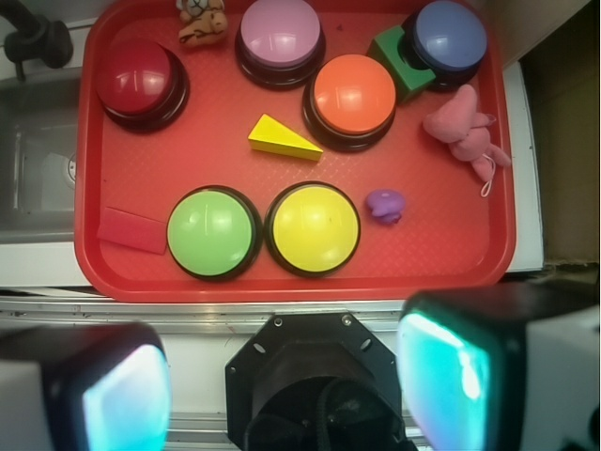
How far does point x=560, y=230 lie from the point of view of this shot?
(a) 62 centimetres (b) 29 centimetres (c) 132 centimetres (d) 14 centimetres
b
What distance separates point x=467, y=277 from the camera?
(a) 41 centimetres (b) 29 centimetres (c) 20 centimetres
b
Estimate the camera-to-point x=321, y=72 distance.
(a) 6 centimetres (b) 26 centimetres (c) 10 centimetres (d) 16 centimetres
b
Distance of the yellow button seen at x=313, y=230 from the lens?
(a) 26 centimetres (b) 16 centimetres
a
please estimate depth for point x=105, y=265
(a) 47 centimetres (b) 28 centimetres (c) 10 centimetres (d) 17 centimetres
b
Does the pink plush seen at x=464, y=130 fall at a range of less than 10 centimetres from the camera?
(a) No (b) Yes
a
